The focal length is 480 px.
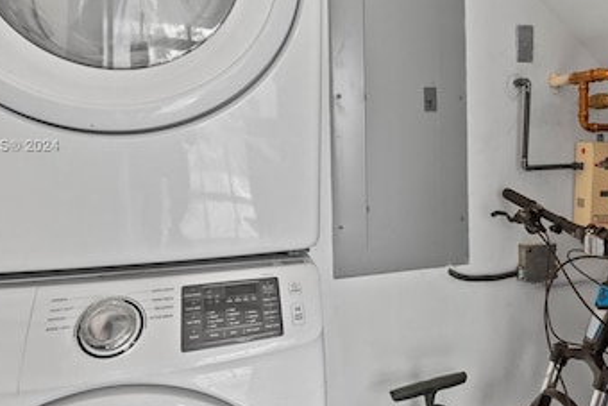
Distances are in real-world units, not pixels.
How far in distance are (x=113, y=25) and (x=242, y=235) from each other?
1.36ft

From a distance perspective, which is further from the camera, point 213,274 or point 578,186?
point 578,186

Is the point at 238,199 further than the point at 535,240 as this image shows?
No

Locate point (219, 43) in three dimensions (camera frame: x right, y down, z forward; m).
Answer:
(-0.13, -0.26, 0.80)

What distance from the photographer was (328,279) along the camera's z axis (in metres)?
1.34

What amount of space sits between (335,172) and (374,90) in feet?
0.82

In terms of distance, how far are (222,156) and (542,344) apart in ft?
4.01

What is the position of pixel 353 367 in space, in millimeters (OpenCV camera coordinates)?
(147, 440, 1378)

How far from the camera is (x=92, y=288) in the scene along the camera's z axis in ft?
2.68

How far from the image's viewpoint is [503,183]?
140cm

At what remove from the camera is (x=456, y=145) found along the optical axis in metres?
1.35

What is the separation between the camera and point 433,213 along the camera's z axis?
4.47 ft

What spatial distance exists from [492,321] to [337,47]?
3.07ft

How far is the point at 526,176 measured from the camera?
4.62 feet

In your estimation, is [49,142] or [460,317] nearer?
[49,142]

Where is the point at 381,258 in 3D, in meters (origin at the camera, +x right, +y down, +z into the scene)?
(0.22, 0.15, 1.36)

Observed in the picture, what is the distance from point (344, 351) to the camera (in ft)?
4.49

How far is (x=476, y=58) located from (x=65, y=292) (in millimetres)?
1139

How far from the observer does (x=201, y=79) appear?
795mm

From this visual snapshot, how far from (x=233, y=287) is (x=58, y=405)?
256 mm

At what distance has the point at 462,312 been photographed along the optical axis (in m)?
1.43
